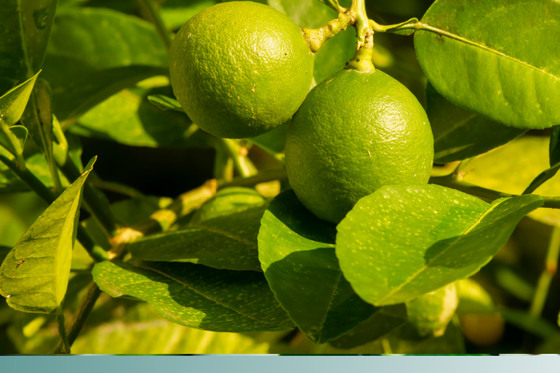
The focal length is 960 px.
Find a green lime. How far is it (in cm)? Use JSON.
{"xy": [355, 142], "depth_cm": 25.1}
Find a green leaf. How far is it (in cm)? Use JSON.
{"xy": [515, 57], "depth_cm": 26.0}
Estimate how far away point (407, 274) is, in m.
0.223
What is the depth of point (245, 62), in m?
0.248
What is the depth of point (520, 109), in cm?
25.9
